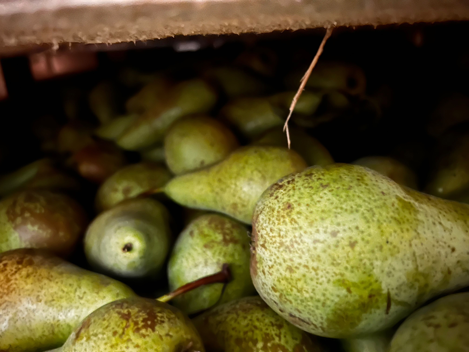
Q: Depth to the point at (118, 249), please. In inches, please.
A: It's about 15.0in away.
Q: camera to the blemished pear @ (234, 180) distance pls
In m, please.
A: 0.396m, roughly.
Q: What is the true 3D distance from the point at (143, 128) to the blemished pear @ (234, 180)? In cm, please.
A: roughly 15.5cm
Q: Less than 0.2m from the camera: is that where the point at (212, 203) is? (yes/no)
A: No
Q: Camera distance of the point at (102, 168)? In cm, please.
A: Close to 51.9cm.
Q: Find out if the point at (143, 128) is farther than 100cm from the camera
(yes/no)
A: No
